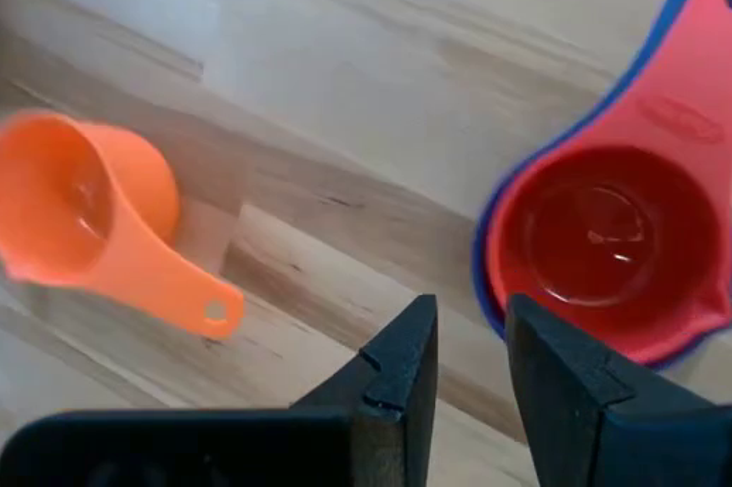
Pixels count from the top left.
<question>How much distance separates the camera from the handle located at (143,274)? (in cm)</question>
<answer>20.5 centimetres, roughly.</answer>
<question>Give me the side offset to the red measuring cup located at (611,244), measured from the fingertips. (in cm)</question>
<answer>6.4 centimetres right, roughly.</answer>
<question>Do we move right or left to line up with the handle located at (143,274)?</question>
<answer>left</answer>
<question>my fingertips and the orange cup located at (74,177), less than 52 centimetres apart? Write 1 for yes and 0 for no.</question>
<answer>1</answer>
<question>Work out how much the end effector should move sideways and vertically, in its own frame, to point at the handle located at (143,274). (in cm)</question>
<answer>Go 14.1 centimetres left and 3.3 centimetres down.</answer>
